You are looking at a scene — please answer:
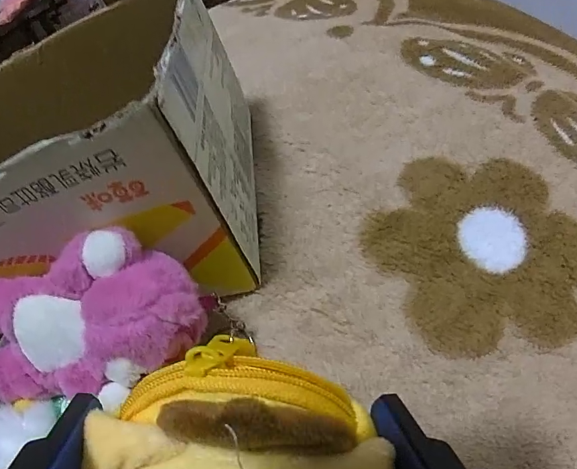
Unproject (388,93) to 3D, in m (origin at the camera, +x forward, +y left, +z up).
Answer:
(0.268, -0.070, 0.098)

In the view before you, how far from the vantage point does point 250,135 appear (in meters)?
0.260

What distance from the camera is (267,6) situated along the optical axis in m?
0.422

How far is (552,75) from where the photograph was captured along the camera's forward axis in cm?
27.6

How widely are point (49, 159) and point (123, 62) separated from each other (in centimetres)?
14.6

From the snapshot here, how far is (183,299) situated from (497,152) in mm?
193

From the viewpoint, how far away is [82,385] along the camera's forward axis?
137 millimetres

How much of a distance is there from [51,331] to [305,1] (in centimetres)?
42.4

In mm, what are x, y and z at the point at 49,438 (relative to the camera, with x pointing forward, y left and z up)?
(74, 54, -46)

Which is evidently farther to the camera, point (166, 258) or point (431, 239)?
point (431, 239)

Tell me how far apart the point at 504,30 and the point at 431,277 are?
12.33 inches

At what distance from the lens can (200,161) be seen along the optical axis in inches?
5.52

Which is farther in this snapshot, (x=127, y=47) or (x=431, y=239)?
(x=127, y=47)

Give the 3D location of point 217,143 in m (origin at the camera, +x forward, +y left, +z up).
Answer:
(0.169, 0.029, 0.038)

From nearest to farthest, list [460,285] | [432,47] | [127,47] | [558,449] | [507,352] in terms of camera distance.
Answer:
1. [558,449]
2. [507,352]
3. [460,285]
4. [127,47]
5. [432,47]

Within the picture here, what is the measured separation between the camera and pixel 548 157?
21.2cm

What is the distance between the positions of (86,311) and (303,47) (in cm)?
28.6

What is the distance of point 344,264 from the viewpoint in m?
0.199

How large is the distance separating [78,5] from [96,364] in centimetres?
156.0

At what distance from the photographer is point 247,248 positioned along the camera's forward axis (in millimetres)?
183

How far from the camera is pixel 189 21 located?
16.3cm

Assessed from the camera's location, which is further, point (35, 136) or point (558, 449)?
point (35, 136)

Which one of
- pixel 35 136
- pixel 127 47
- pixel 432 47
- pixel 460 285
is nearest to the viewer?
pixel 460 285
